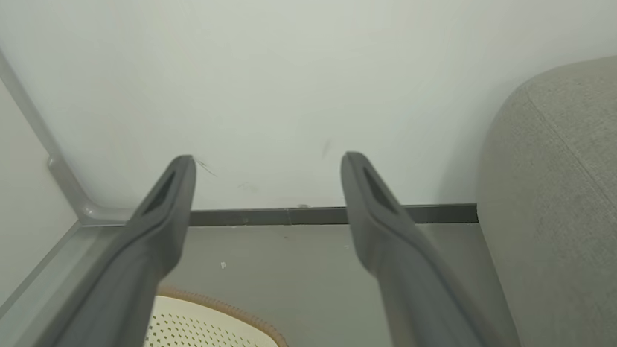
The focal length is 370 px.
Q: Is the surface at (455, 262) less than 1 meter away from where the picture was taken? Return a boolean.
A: true
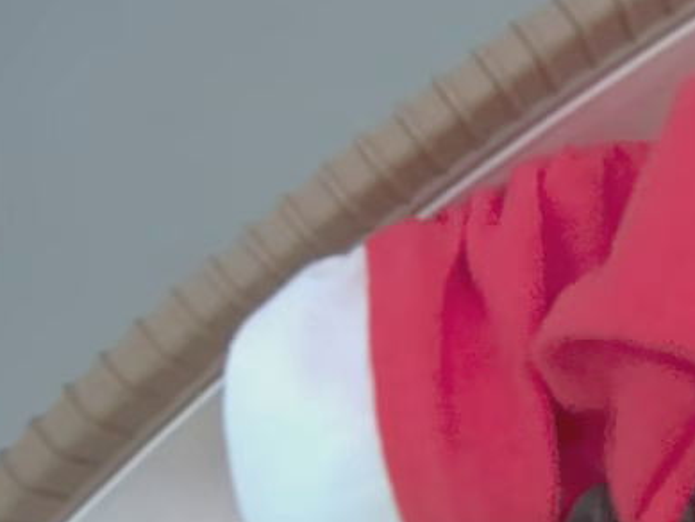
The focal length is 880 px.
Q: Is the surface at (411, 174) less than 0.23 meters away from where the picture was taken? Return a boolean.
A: true
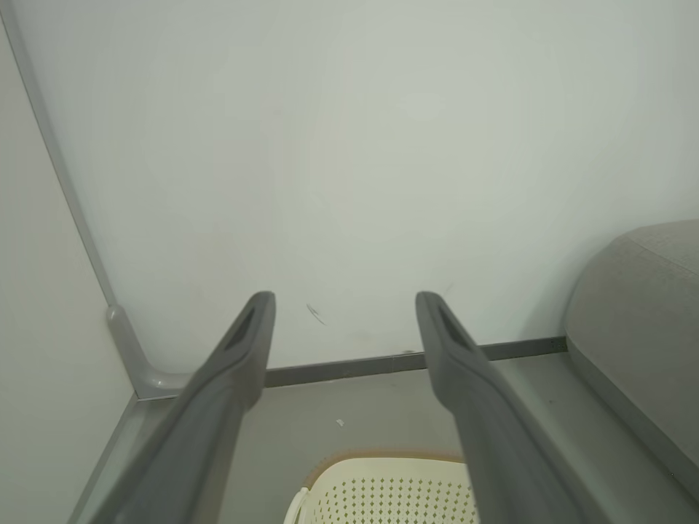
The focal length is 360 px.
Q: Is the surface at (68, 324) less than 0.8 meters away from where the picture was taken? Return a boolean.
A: true
